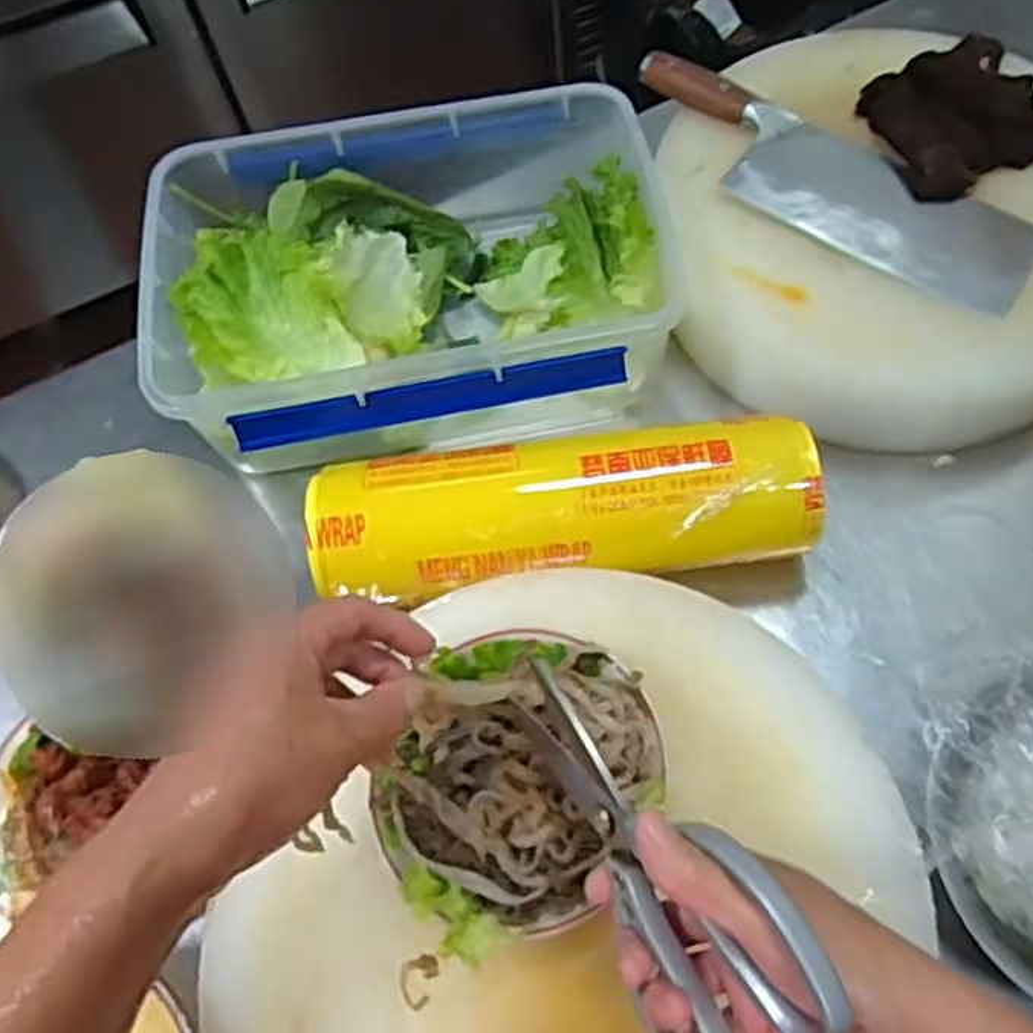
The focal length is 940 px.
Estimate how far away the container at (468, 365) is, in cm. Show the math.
Edges: (138, 325), (672, 242)
True size ~ 41.3 cm
Size in the image = sqrt((672 - 138)**2 + (325 - 242)**2) = 540 px
Depth = focal length * true size / size in the image = 940 * 41.3 / 540 = 71.9 cm
